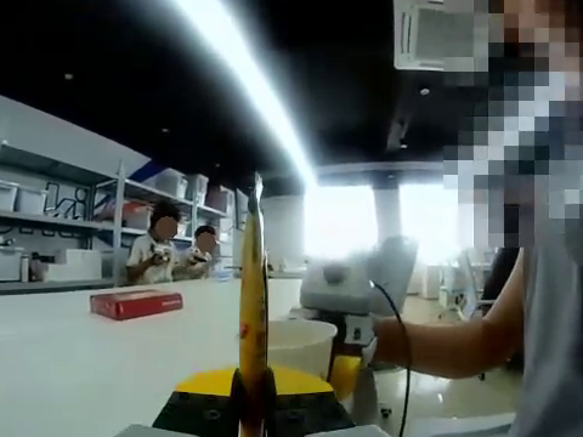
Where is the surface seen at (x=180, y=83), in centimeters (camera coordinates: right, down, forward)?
(-116.8, -155.0, 238.4)

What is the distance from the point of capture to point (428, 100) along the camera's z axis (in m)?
2.560

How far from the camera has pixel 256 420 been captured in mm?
85

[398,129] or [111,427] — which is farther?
[398,129]

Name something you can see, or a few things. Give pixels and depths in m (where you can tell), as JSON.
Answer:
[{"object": "thin yellow coffee pouch", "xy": [250, 318], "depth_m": 0.091}, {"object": "white paper cup", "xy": [294, 341]}, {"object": "wide white table", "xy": [37, 381]}, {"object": "red box", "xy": [135, 304], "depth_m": 0.537}]

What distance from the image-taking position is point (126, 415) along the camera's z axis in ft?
0.501

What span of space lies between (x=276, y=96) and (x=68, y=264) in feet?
9.515

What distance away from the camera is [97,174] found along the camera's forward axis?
2.207 meters

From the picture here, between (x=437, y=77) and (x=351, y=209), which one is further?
(x=351, y=209)

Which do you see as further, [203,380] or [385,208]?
[385,208]

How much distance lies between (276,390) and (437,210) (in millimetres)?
5029

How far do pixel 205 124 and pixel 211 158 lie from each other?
1.011 metres

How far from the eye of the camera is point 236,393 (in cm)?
7.6

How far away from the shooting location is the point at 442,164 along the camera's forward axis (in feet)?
13.690

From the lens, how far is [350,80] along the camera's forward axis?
2.488 metres

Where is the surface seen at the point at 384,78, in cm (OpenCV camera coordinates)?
(102.7, -152.5, 234.8)

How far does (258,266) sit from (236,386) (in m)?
0.048

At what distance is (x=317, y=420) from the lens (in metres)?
0.060
